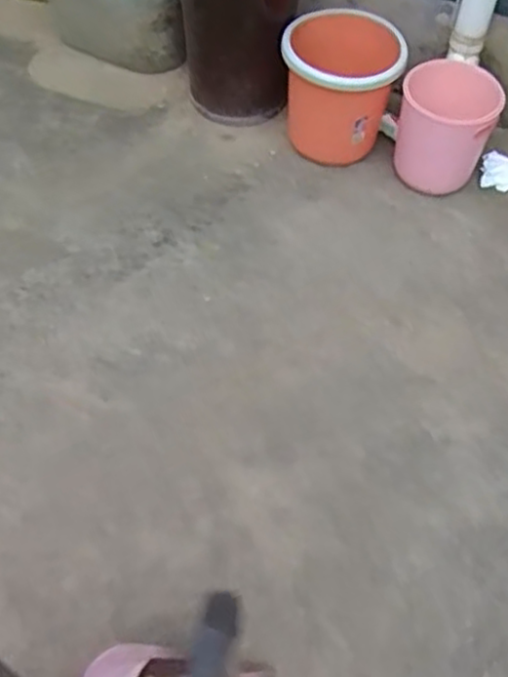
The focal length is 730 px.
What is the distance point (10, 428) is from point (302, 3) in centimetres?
122.9

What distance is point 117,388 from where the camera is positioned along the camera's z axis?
4.599 ft

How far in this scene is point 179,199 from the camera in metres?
1.637

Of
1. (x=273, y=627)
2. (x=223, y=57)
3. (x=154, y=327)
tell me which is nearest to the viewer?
(x=273, y=627)

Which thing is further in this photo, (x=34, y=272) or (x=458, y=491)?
(x=34, y=272)

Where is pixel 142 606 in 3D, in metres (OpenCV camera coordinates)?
(-0.172, 0.412, 1.172)

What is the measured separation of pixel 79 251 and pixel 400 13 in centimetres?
93.6

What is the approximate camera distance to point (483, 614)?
114.0 cm

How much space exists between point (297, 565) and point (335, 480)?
15.7 cm

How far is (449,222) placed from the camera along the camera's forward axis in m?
1.605

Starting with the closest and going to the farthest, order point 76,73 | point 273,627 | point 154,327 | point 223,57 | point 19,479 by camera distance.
point 273,627 < point 19,479 < point 154,327 < point 223,57 < point 76,73

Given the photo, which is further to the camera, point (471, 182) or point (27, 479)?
point (471, 182)

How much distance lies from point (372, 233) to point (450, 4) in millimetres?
558

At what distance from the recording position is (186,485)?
130.6 centimetres

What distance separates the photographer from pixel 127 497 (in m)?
1.299

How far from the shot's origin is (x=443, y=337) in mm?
1447

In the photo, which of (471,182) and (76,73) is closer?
(471,182)

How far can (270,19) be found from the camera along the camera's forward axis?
1.590 m

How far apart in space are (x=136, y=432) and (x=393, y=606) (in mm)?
534

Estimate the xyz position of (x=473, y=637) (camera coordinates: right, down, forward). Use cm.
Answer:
(33.1, 44.7, 112.9)

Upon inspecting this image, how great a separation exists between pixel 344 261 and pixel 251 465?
1.553ft

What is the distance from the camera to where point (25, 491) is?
1.301m

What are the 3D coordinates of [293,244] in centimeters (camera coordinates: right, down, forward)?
(8.7, -20.7, 156.9)
